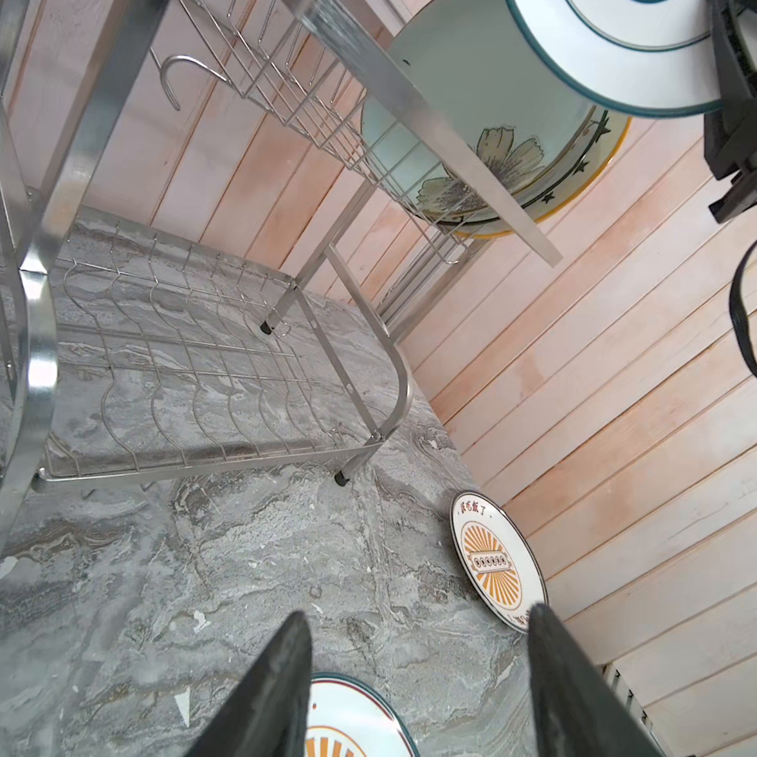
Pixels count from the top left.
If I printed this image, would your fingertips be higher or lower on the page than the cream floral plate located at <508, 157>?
lower

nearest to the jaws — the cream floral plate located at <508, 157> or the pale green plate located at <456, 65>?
the cream floral plate

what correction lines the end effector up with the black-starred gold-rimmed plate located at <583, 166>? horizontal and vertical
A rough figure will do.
right by 124 mm, up by 75 mm

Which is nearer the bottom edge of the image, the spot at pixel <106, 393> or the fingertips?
the fingertips

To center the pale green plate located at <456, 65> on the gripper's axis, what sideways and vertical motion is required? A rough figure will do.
right by 26 mm, up by 137 mm

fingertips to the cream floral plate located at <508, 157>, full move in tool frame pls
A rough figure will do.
right by 61 mm, up by 81 mm, forward by 275 mm

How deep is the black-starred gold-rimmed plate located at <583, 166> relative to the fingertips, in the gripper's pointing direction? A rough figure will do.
301 mm

